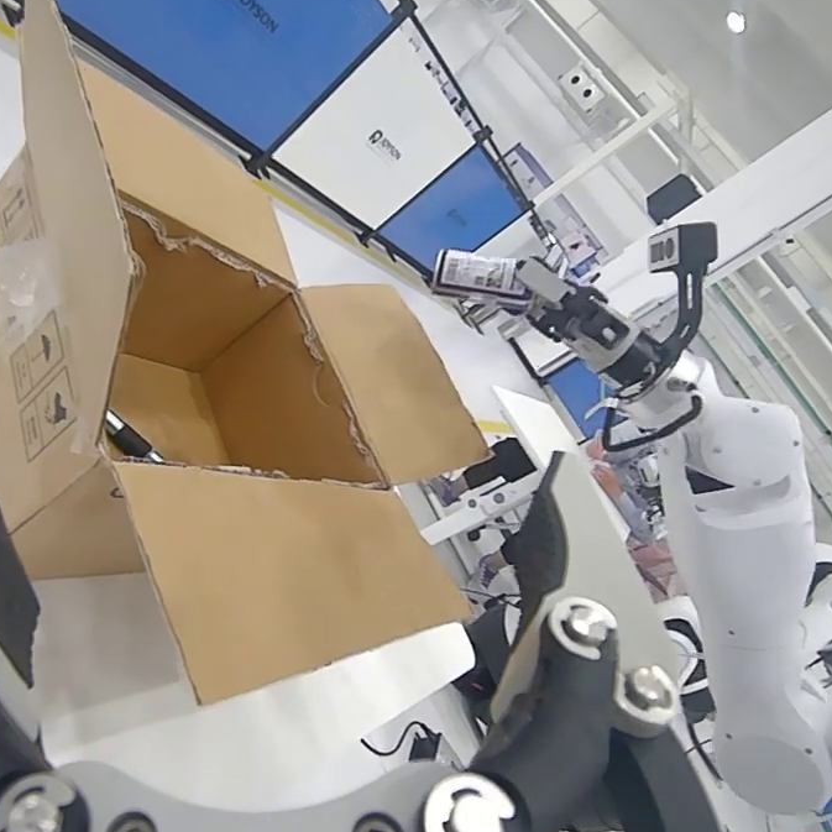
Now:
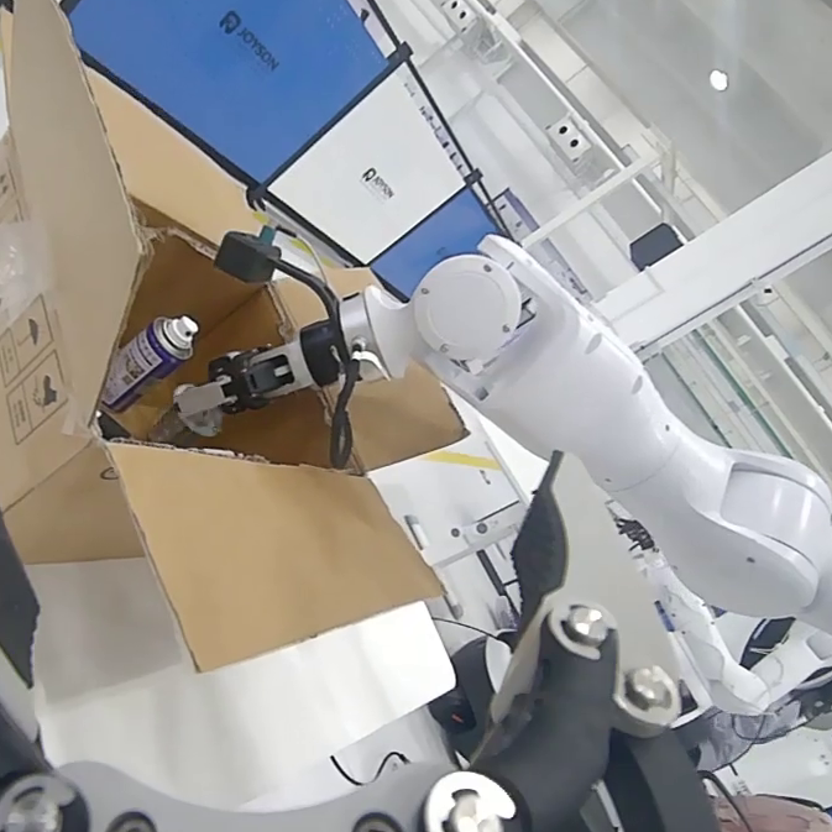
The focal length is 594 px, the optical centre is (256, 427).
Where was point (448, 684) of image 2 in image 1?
[468, 664]
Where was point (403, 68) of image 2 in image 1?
[407, 23]
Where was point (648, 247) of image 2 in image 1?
[665, 200]
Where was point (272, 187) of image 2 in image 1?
[276, 154]
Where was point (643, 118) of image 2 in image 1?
[658, 64]
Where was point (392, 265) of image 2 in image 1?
[402, 229]
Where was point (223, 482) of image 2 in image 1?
[236, 489]
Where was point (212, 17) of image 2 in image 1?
out of view
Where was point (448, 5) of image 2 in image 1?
out of view
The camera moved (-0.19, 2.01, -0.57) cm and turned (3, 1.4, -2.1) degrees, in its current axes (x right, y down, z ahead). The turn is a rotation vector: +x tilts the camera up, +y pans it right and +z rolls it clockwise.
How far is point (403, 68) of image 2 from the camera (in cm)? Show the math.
Match in image 1: (407, 23)
Lens distortion: too large to triangulate
Depth by eye ≈ 302.1 cm
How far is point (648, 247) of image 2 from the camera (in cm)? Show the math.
Match in image 1: (665, 200)
Lens distortion: too large to triangulate
Depth by eye ≈ 562.8 cm
